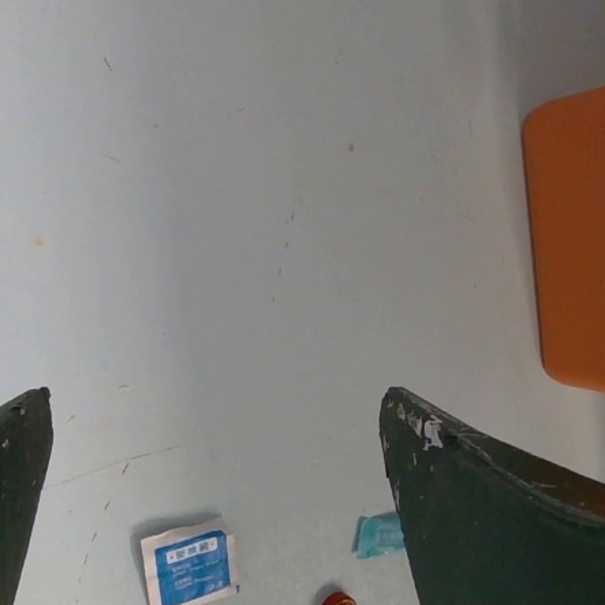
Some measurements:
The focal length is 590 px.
- depth at the white-and-blue pack near column 189, row 553: 29.8cm
- the white-and-blue pack near column 189, row 553_width: 4.7cm
